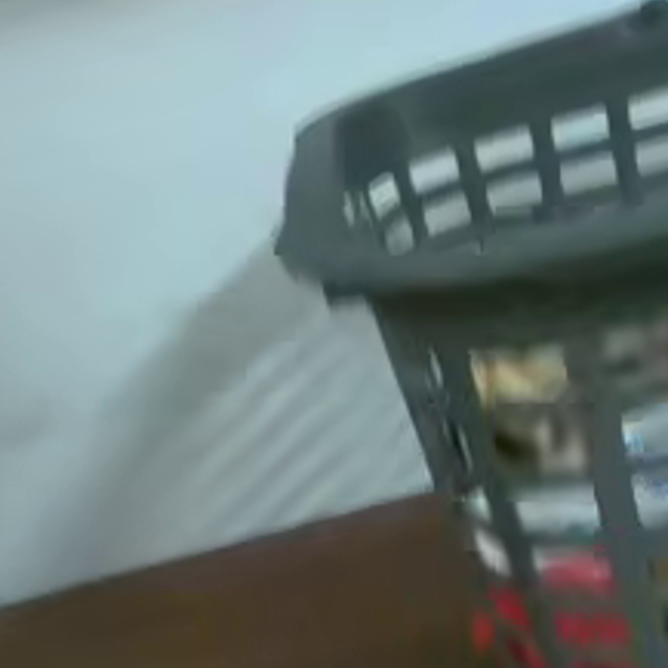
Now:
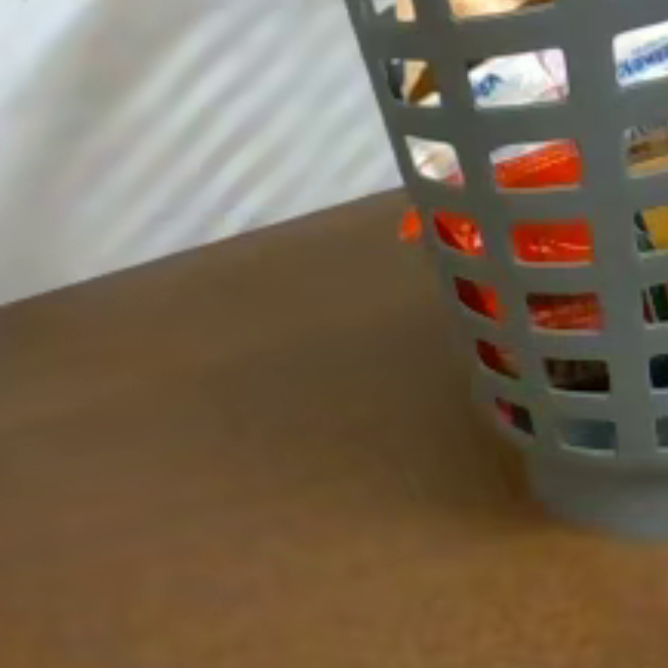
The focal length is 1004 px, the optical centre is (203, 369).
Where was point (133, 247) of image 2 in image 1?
[210, 531]
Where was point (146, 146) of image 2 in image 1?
[224, 446]
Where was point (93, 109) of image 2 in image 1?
[179, 415]
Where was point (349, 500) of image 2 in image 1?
out of view
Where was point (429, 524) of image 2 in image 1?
out of view
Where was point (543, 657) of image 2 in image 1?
out of view
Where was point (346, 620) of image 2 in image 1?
out of view
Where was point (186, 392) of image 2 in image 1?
out of view
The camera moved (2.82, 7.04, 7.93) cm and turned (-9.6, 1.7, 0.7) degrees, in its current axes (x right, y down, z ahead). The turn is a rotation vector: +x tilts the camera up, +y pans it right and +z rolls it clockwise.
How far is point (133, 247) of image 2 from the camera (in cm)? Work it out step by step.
In image 1: (210, 531)
Lens distortion: small
Without the rotation = (210, 531) rotated by (9.6, -1.7, -0.7) degrees = (181, 361)
Parallax in y = 361 - 247 = 114 px
Pixels from centre = 361 - 369 = -8 px
Depth = (focal length * move down - pixels from centre * move ahead) / parallax = (1004 * 7.04 - (-8) * 7.93) / 114 = (7068.16 - (-63.44)) / 114 = 7131.6 / 114 = 62.6 cm
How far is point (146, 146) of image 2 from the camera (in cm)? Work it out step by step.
In image 1: (224, 446)
Lens distortion: small
Without the rotation = (224, 446) rotated by (9.6, -1.7, -0.7) degrees = (194, 277)
Parallax in y = 277 - 146 = 131 px
Pixels from centre = 277 - 369 = -92 px
Depth = (focal length * move down - pixels from centre * move ahead) / parallax = (1004 * 7.04 - (-92) * 7.93) / 131 = (7068.16 - (-729.56)) / 131 = 7797.72 / 131 = 59.5 cm
